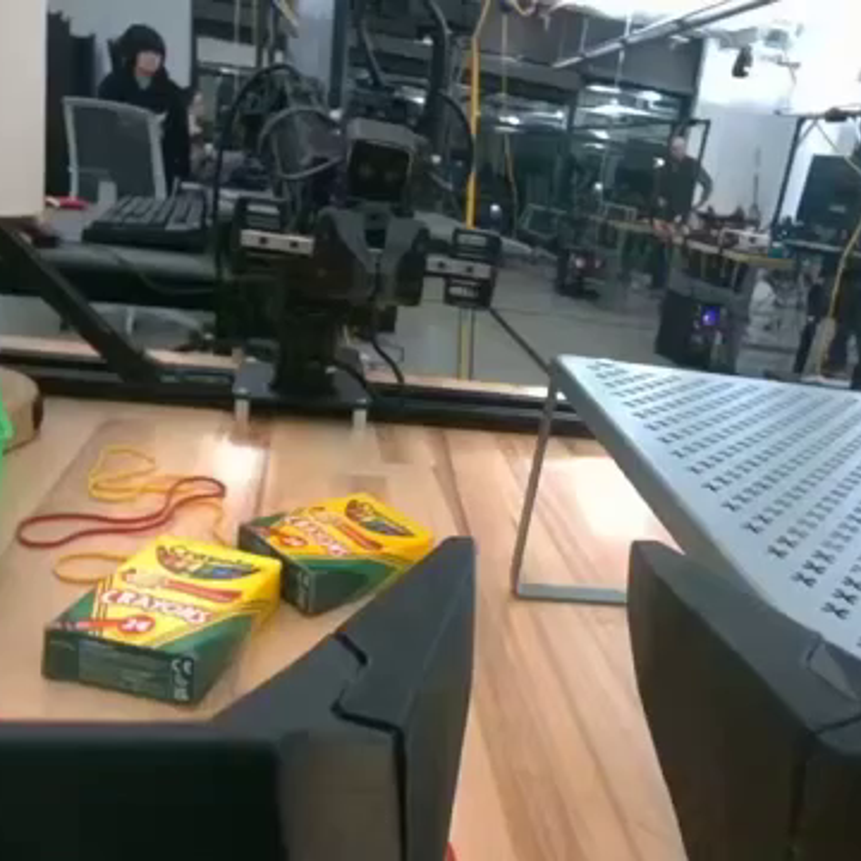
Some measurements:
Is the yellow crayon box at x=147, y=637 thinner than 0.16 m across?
yes
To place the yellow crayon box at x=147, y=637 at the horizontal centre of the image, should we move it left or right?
right
